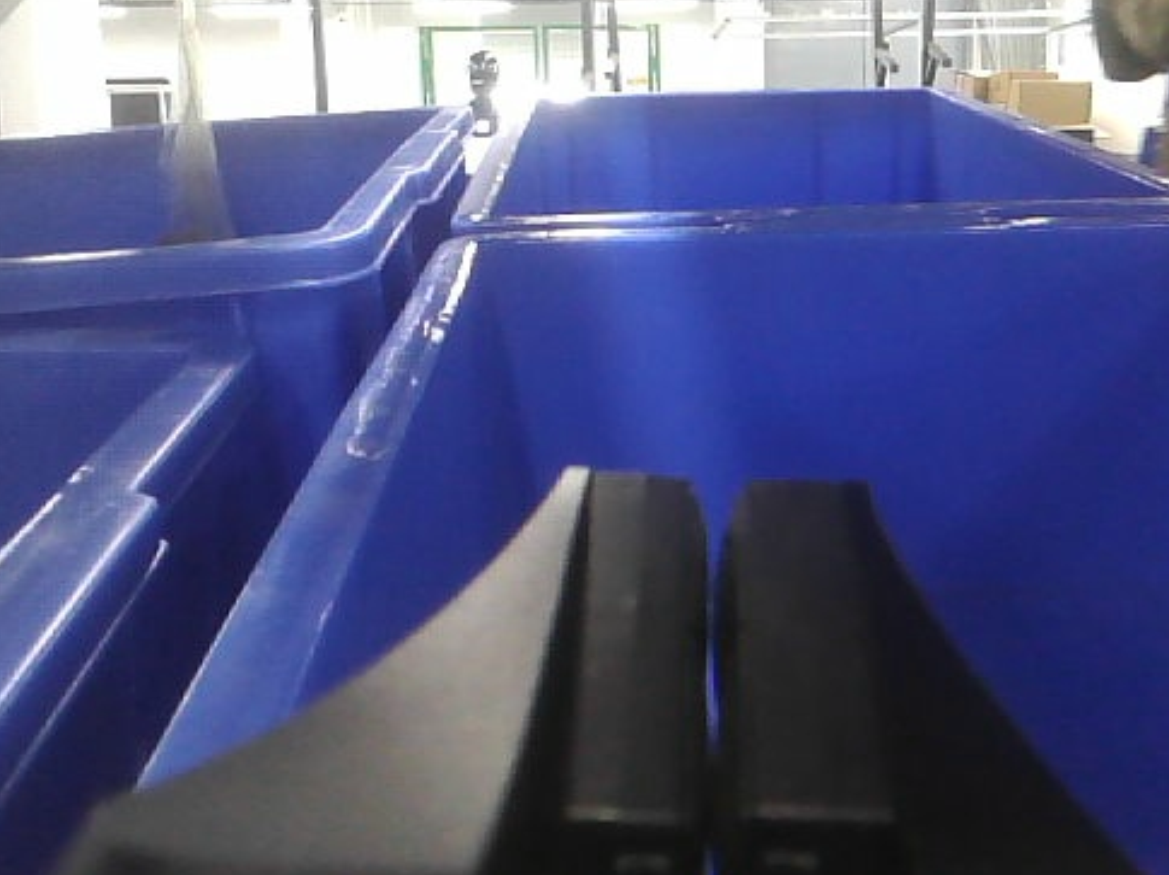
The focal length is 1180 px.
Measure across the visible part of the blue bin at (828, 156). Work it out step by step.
Real size ≈ 35.3 cm
Edge pixels: (484, 165), (1096, 150)
Apparent size = √((1096 − 484)² + (165 − 150)²) = 612 px
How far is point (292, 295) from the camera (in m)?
0.41
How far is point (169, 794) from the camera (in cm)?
6.5
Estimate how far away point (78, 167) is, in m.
0.74
